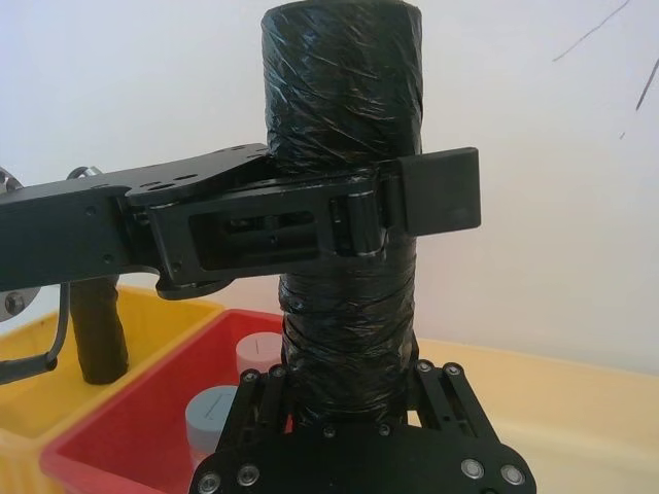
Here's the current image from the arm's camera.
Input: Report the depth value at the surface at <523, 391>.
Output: 0.383 m.
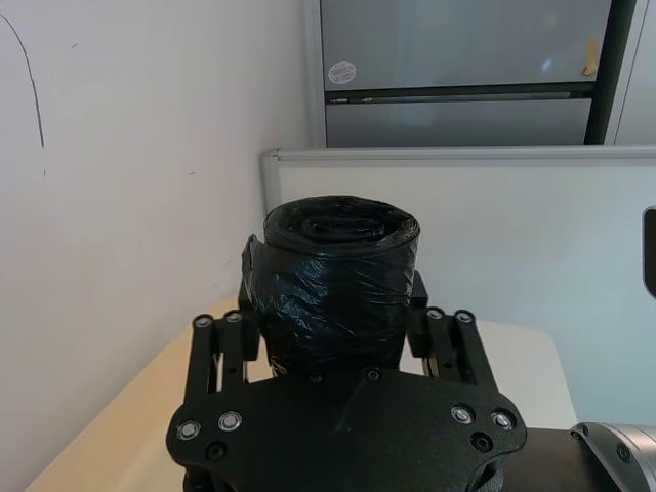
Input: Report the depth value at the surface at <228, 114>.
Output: 0.634 m.
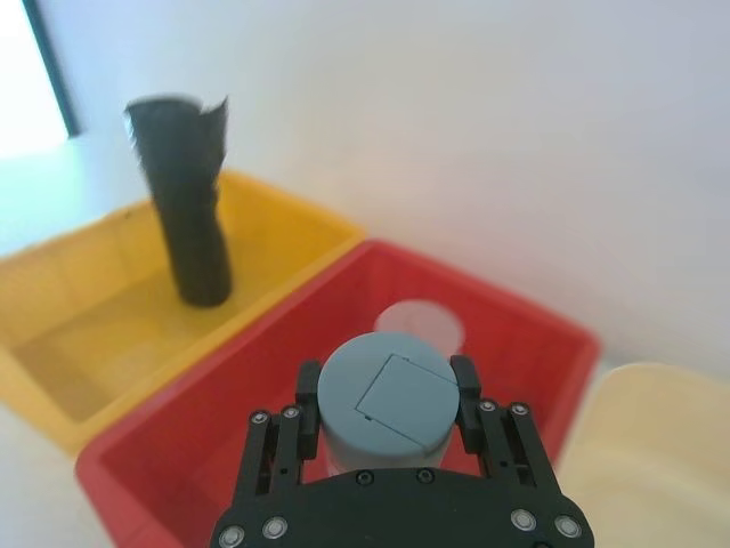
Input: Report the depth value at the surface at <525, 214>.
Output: 0.345 m.
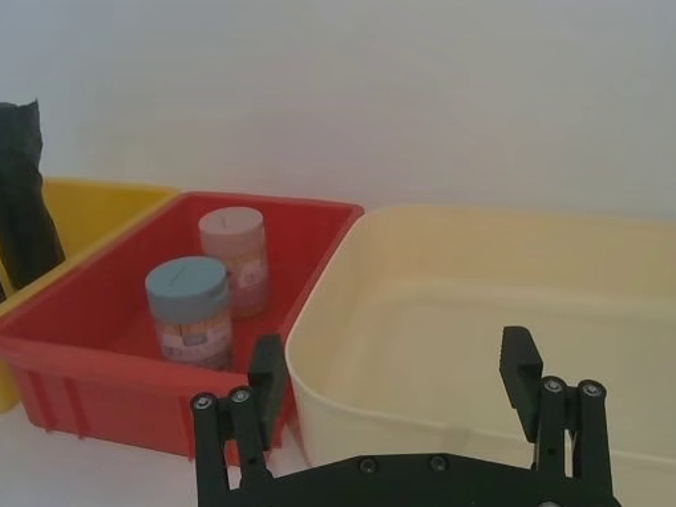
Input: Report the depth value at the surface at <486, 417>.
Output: 0.334 m.
